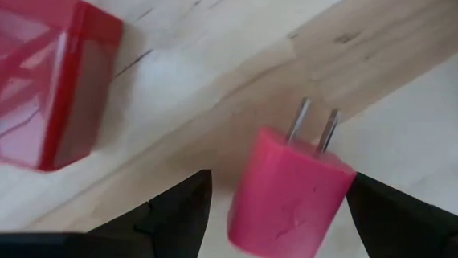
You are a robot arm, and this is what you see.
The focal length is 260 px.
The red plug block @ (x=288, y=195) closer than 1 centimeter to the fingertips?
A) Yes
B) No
B) No
